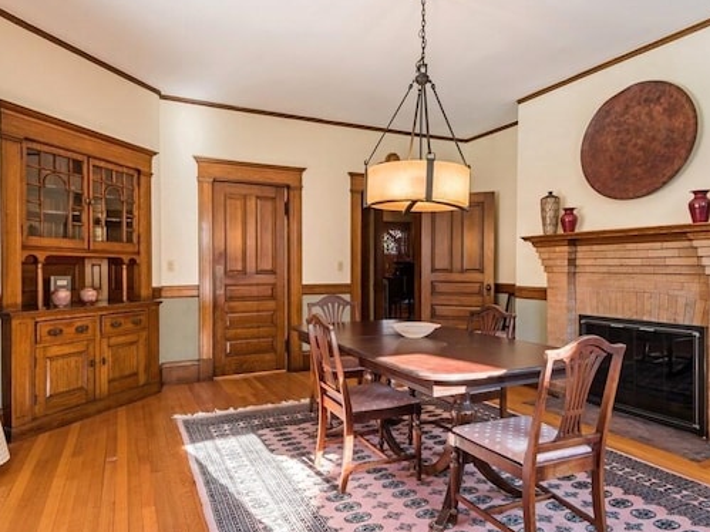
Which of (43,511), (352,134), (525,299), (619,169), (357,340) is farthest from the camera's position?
(352,134)

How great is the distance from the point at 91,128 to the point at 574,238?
407cm

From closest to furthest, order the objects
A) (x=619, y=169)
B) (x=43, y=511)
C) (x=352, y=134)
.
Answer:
(x=43, y=511), (x=619, y=169), (x=352, y=134)

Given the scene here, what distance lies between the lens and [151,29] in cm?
349

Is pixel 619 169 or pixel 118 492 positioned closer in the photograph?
pixel 118 492

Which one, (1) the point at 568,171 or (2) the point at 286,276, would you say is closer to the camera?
(1) the point at 568,171

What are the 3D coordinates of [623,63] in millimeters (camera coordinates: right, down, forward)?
(2115, -1596, 3981)

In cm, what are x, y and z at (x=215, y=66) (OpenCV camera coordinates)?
(-117, -167, 413)

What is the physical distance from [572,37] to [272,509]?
12.2 ft

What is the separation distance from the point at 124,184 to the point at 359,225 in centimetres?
261

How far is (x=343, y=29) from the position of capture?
3501mm

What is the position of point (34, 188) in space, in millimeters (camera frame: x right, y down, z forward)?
(-2341, -565, 3537)

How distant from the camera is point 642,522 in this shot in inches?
89.5

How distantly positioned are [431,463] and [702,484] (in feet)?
4.72

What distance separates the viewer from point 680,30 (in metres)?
3.58

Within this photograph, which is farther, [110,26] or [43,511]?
[110,26]

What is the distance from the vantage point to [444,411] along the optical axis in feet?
12.8

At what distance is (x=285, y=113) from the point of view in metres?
5.38

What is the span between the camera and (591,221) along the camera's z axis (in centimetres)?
425

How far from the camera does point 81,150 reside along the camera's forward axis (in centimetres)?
381

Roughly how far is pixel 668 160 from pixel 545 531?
2812mm

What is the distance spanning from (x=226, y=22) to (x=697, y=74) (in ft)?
10.7

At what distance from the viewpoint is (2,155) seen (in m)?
3.24
